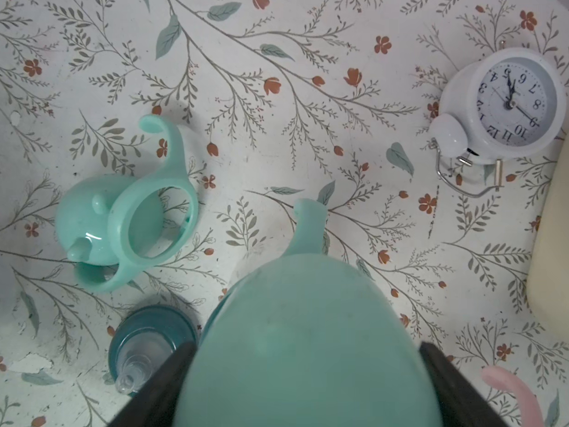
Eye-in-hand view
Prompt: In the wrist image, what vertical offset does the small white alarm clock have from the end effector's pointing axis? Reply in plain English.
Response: A correction of 3.3 cm up.

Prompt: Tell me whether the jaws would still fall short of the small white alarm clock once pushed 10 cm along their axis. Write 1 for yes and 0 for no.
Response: 1

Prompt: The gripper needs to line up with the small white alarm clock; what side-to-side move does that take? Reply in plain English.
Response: Best guess: 15.9 cm right.

